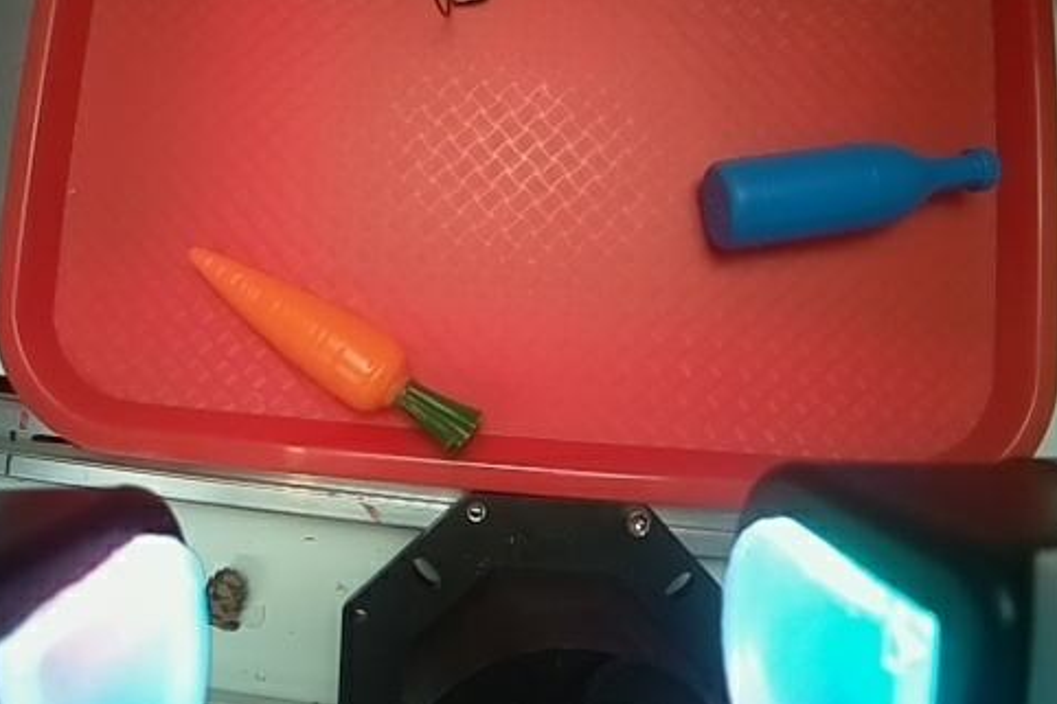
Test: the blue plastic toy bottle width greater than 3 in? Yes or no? no
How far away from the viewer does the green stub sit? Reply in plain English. The camera sees the green stub at a depth of 10.7 in.
